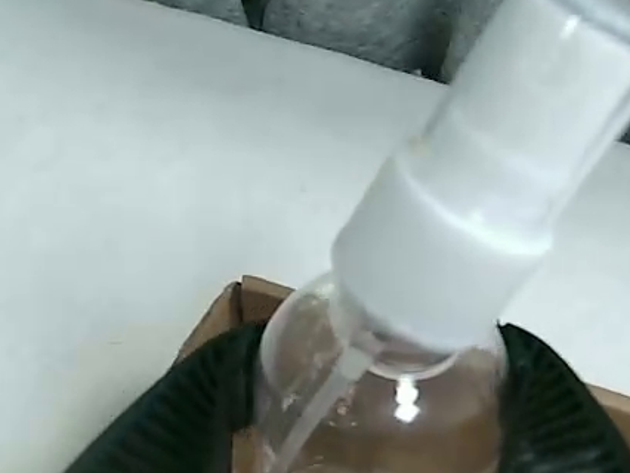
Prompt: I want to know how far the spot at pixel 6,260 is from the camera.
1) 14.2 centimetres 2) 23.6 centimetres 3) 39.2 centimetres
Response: 2

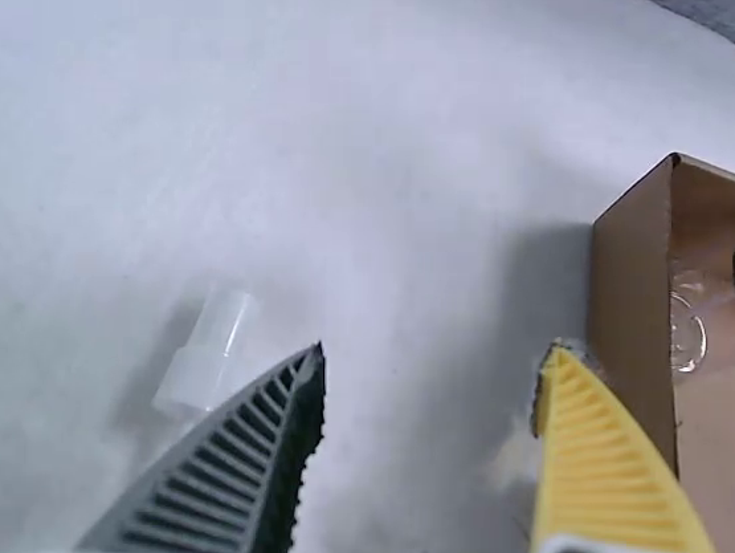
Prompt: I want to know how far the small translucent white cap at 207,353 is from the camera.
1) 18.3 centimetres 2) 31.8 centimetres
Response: 1

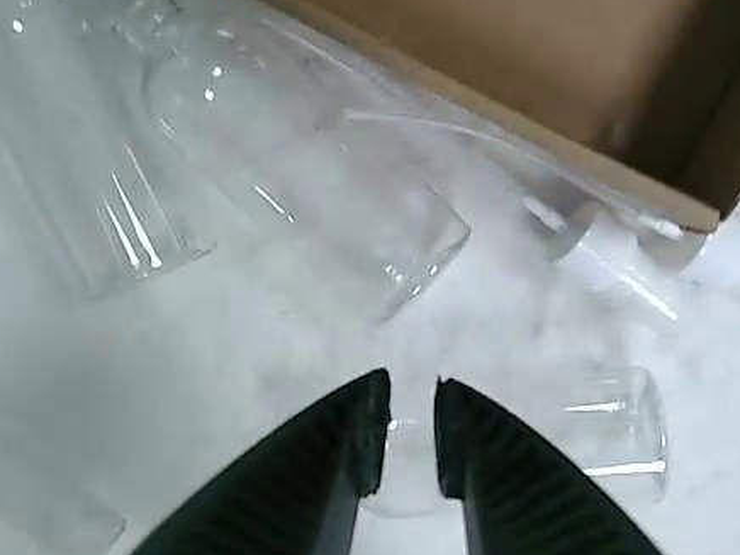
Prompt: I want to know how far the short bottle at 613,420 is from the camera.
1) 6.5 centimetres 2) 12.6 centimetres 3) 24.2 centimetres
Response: 3

